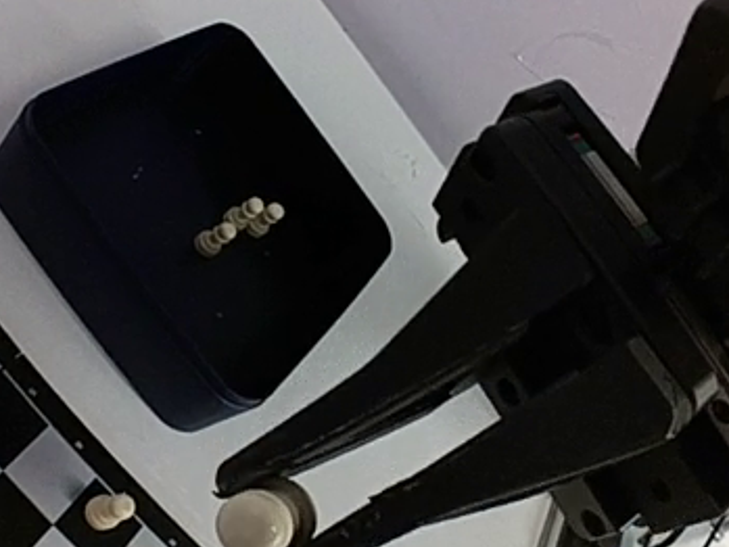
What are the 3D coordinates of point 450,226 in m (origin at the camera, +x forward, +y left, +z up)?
(0.184, -0.022, 0.012)

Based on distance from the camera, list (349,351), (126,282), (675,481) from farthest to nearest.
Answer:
(349,351) → (126,282) → (675,481)

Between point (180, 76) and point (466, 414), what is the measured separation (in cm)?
32.4

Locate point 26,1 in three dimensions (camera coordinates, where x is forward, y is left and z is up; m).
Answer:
(0.384, 0.211, 0.167)

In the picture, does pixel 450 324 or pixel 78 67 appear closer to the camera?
pixel 450 324

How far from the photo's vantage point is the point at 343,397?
12.7 centimetres

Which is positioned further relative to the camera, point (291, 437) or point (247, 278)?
point (247, 278)

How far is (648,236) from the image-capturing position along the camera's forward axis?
14.0cm

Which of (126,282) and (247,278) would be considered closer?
(126,282)

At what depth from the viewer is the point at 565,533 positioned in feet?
1.80

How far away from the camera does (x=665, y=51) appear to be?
0.56 metres

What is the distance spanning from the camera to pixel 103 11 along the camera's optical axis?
42.9cm

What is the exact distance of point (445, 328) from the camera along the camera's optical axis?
13.2 cm

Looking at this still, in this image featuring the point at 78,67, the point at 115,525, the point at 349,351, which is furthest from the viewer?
the point at 349,351

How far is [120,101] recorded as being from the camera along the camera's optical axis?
15.90 inches

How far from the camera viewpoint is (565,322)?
14.9 centimetres

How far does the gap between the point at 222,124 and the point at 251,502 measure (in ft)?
1.24

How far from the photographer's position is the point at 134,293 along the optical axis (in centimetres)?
31.4

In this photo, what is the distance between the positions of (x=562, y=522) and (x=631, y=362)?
19.08 inches

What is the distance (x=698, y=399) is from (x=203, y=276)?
1.064ft

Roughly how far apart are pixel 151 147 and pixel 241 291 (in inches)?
4.09

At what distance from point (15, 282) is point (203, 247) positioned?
0.12 meters

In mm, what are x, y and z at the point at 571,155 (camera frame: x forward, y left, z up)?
(145, -44, 25)
